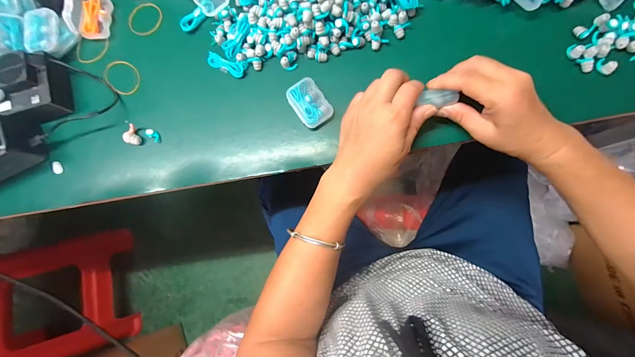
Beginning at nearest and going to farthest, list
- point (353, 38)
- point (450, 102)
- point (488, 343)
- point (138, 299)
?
point (488, 343)
point (450, 102)
point (353, 38)
point (138, 299)

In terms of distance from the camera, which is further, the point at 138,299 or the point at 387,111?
the point at 138,299

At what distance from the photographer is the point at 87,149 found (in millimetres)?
362

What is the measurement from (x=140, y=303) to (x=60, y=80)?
962 millimetres

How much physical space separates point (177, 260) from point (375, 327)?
3.369ft

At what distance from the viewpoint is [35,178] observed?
365 millimetres

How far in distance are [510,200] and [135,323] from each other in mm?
1253

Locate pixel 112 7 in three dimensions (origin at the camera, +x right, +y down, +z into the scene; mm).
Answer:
(-272, -226, 378)

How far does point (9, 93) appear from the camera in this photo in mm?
332

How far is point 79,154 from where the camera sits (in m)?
0.36

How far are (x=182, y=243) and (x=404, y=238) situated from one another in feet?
2.98

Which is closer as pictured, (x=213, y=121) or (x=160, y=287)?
(x=213, y=121)

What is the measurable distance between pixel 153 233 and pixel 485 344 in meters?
1.13

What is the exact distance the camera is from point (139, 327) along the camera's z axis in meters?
1.06

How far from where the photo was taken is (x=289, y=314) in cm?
27.6

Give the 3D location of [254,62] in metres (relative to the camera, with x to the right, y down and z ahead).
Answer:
(-0.076, -0.140, 0.344)

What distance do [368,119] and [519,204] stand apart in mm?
365

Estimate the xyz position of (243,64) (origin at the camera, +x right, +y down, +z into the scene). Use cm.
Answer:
(-9.0, -13.8, 34.7)

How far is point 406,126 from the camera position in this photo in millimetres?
280

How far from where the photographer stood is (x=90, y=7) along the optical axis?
1.197 feet

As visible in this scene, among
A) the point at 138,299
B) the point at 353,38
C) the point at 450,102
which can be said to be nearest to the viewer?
the point at 450,102

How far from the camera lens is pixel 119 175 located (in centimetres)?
34.9
